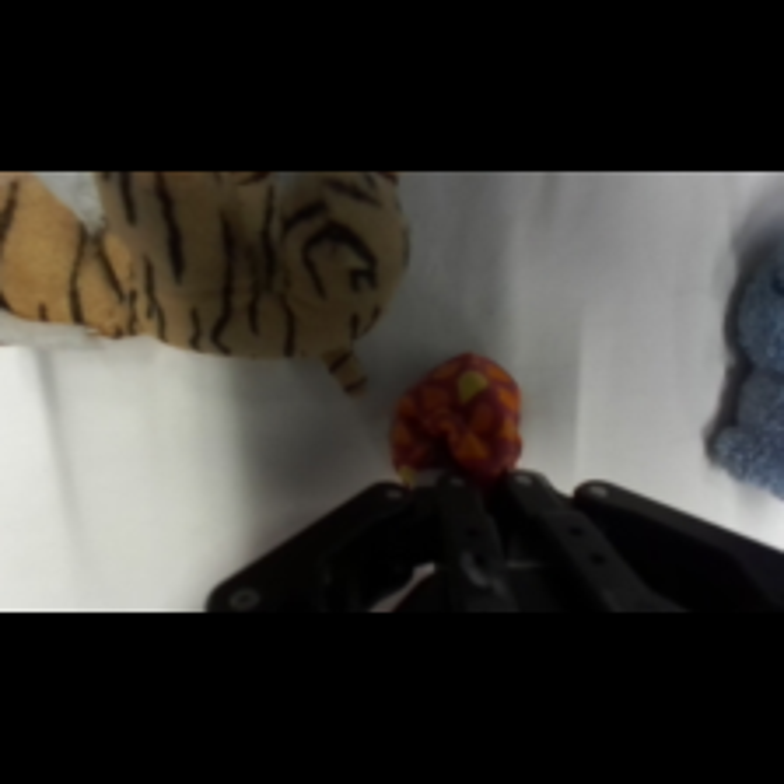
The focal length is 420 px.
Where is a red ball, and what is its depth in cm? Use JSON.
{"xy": [460, 418], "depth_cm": 14.1}
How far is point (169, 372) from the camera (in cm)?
16.5
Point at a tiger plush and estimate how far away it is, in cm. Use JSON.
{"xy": [211, 253], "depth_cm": 10.5}
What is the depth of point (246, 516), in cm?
17.7
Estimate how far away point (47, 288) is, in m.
0.123
